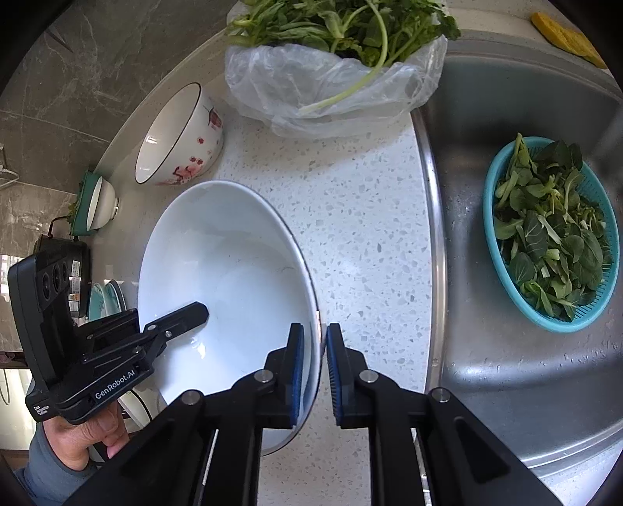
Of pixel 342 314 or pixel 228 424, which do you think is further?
pixel 342 314

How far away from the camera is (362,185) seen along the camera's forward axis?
13.6 centimetres

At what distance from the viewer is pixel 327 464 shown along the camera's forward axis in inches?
5.14

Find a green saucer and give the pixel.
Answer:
(97, 301)

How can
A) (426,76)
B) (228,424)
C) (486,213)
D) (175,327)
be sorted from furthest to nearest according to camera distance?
(486,213), (175,327), (426,76), (228,424)

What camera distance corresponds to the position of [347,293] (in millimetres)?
137

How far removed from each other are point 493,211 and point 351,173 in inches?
9.08

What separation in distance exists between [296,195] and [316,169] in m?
0.02

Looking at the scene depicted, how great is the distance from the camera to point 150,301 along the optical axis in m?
0.17

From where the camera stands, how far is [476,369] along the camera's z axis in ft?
0.87

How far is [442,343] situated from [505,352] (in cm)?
25.1

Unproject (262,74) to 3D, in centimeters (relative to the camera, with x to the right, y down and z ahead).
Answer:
(-3.0, -11.6, 10.7)

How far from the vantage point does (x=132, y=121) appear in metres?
0.30

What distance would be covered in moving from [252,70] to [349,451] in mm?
256

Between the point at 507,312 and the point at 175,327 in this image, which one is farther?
the point at 507,312

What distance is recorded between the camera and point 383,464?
4.1 centimetres

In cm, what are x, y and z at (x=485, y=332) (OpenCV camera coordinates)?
(25.2, 9.5, 26.7)

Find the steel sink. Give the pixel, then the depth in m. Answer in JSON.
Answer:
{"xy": [487, 350], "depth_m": 0.263}

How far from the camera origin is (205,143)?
0.571ft
